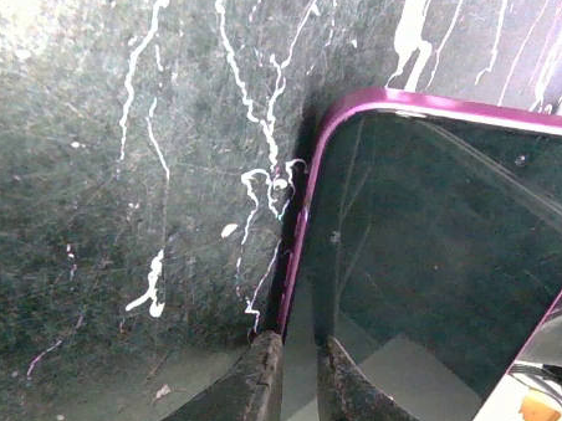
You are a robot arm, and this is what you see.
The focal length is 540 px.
Ignoring left-right and up-down, how far ahead of the fingers along the gripper's axis is the phone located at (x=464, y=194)? (Unit: inches)
Answer:
0.4 in
If I wanted my jaws lined up with the phone, how far would I slide sideways? (Unit: inches)
Answer:
1.5 in right
